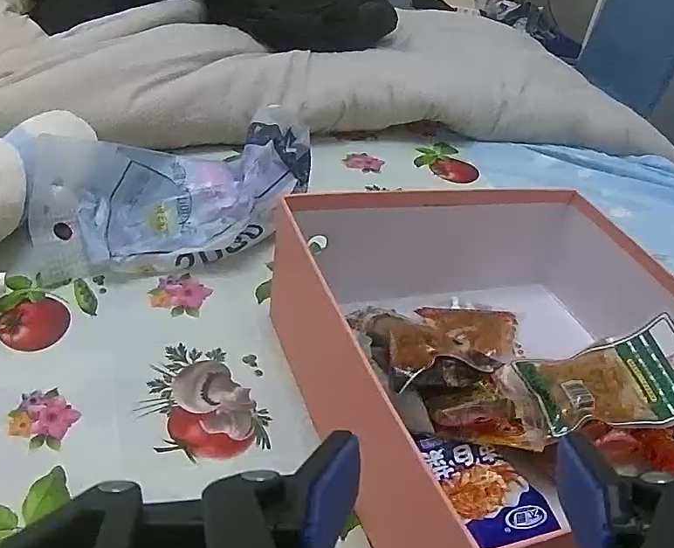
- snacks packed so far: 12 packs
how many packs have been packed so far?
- 12 packs
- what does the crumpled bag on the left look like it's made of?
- it looks like thin, see-through plastic.
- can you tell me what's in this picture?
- a pink box holding several packaged snacks sits on a white cloth printed with vegetables and flowers, with a crumpled plastic bag beside it, rumpled bedding behind and dark gripper fingers at the bottom edge.
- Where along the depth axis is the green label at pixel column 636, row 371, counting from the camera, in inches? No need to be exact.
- It's roughly 19 in from the lens.
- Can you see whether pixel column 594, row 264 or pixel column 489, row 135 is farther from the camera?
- That would be pixel column 489, row 135.
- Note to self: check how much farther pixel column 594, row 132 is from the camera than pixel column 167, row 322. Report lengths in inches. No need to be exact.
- 17 in farther.
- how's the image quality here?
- a bit soft and grainy, but evenly lit
